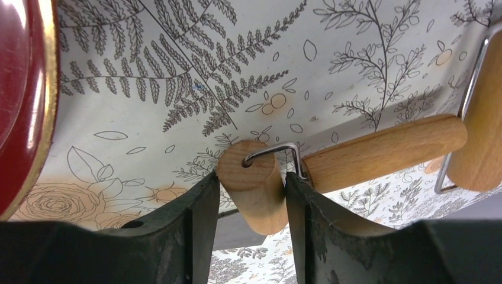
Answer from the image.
Sweeping your gaze from the left side of the picture, which of the wooden roller at pixel [475, 168] or the wooden rolling pin at pixel [366, 158] would you notice later?

The wooden roller

Pushing the wooden roller at pixel [475, 168] over toward the wooden rolling pin at pixel [366, 158]: right or left, camera view?

Left

